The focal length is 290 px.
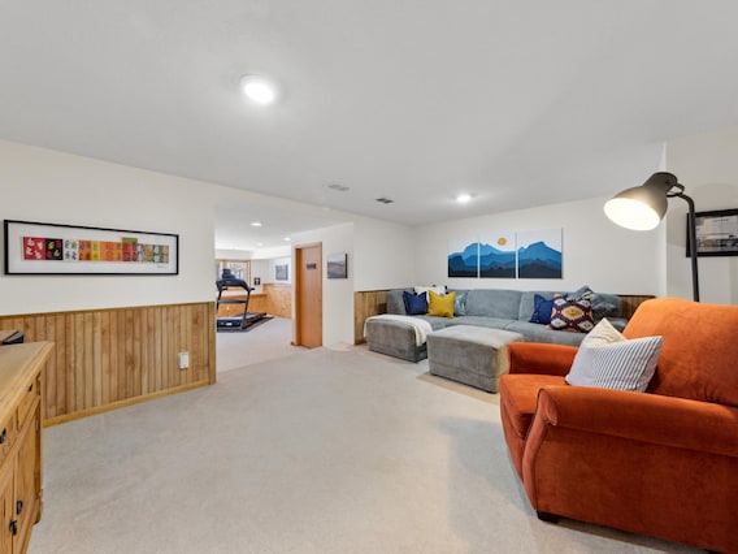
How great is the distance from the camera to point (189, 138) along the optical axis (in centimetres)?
211

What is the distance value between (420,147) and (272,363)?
3.24 metres

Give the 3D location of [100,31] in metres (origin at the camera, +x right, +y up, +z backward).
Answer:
(-1.11, 1.01, -1.18)

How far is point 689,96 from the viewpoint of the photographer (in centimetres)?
167

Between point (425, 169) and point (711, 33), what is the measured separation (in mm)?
1805

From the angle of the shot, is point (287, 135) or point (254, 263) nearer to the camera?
point (287, 135)

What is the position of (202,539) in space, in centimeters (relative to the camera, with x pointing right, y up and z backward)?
(-75, -117, -129)

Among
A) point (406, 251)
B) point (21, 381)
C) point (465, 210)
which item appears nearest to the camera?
point (21, 381)

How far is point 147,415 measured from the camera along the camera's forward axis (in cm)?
241

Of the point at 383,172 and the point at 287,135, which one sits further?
the point at 383,172

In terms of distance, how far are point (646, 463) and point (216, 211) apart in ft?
14.8

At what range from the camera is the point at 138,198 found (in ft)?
8.81

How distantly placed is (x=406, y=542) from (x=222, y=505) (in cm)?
93

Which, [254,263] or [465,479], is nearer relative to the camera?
[465,479]

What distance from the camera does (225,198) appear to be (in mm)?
3267

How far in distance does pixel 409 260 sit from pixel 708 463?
4822 mm

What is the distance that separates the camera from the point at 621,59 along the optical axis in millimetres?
1369

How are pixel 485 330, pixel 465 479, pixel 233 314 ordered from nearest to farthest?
1. pixel 465 479
2. pixel 485 330
3. pixel 233 314

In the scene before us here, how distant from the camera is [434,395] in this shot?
2.83 metres

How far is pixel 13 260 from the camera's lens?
7.01 feet

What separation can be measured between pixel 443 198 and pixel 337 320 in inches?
101

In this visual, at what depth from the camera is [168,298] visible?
2.88m

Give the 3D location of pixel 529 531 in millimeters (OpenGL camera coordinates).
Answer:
(738, -1168, -1355)
